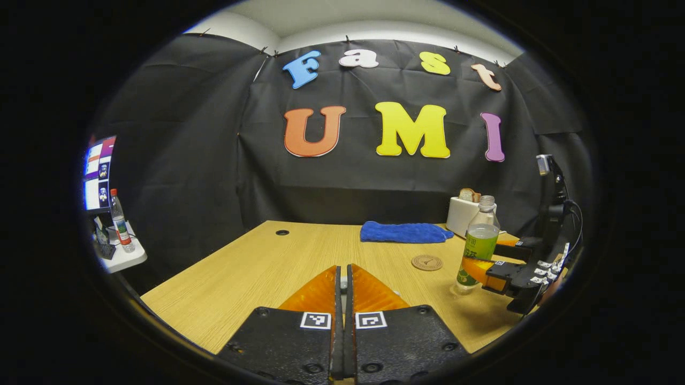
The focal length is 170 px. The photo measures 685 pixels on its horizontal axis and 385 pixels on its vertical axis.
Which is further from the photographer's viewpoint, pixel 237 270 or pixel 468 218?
pixel 468 218

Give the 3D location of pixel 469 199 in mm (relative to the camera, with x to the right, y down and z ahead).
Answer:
(489, 12, 527)

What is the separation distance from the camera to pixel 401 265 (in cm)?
39.7

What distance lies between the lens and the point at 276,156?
0.797 metres

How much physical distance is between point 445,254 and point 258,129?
105.7 cm

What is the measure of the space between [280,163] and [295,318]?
0.831m

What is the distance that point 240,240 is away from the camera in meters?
0.518

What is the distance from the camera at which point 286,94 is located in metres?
0.791

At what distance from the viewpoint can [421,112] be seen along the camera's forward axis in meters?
0.673

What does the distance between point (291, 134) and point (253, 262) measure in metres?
0.696

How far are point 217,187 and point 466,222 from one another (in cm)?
112.2

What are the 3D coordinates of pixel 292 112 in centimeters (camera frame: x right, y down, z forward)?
(-27.0, -52.2, 79.1)

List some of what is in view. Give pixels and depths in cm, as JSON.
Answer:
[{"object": "coaster", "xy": [427, 262], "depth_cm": 38.9}]

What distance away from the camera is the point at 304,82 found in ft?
2.547

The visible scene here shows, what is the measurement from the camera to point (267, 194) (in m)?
0.831

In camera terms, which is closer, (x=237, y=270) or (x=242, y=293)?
(x=242, y=293)

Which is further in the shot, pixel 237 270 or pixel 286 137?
pixel 286 137

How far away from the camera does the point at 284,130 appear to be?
2.634ft
